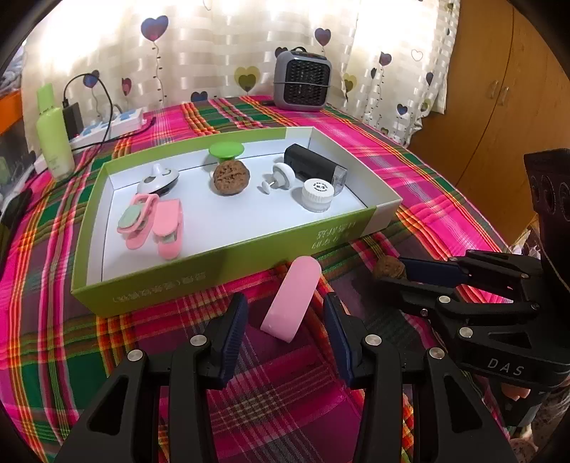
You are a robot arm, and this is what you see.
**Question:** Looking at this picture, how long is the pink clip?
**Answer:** 49mm.

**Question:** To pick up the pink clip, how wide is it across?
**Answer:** 18mm.

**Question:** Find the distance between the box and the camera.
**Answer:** 116mm.

